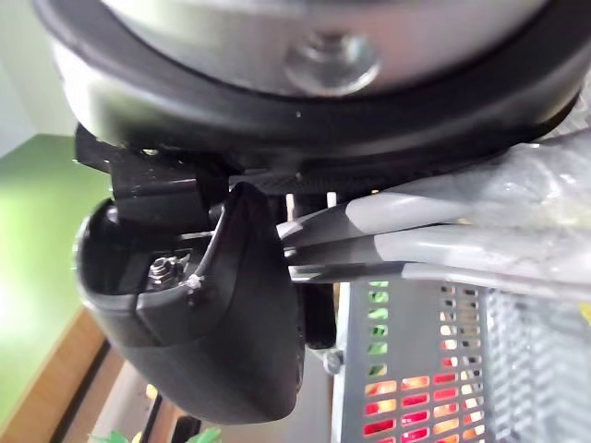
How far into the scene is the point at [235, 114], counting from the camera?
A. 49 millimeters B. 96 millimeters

A

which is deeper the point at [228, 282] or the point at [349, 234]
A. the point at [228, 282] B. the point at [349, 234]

B

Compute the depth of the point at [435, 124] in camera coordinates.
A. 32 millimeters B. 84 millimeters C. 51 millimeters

C

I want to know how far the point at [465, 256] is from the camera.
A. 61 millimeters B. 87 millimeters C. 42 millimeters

A

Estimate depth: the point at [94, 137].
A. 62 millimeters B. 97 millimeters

A

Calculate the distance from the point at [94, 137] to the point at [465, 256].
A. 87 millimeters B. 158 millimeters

A

